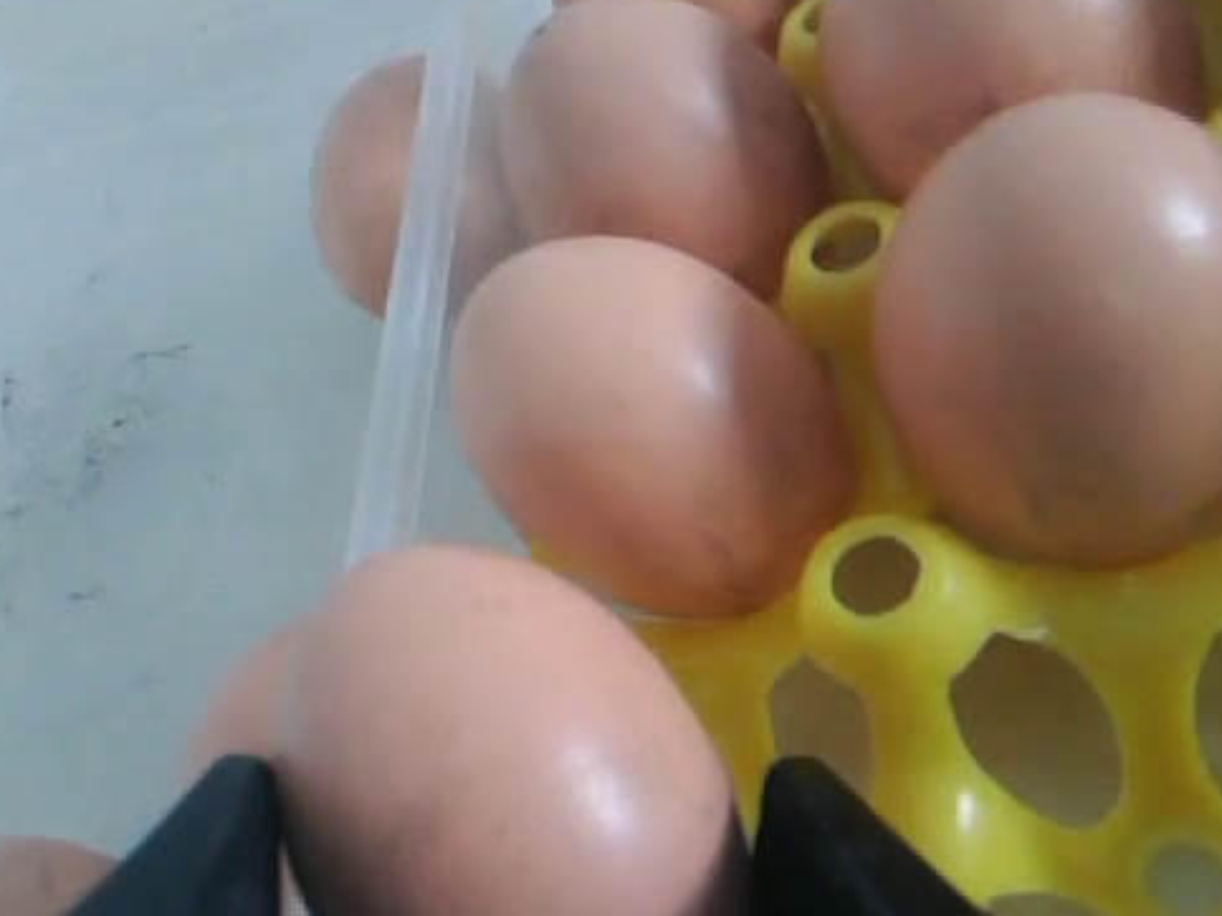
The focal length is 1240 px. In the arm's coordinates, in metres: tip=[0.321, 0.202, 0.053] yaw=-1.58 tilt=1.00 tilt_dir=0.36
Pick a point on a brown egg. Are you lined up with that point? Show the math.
Brown egg: pixel (522, 861)
Where the gripper would land, going straight down: (522, 851)
Error right in the image ≈ 0.009 m
Error up in the image ≈ -0.007 m
Image right, in the arm's axes = (cos(yaw), sin(yaw)) = (cos(-1.58), sin(-1.58)) = (-0.009, -1.000)
Image up, in the arm's axes = (-sin(yaw), cos(yaw)) = (1.000, -0.009)
Move = error right * image right + error up * image up = 0.009 * (-0.009, -1.000) + (-0.007) * (1.000, -0.009) = (-0.007, -0.009) m
Goal = tip + move = (0.321, 0.202) + (-0.007, -0.009) = (0.314, 0.193) m
Length of the move = sqrt((-0.007)^2 + (-0.009)^2) = 0.011 m
Lined up (within 0.02 m)? 0.011 < 0.02, so yes
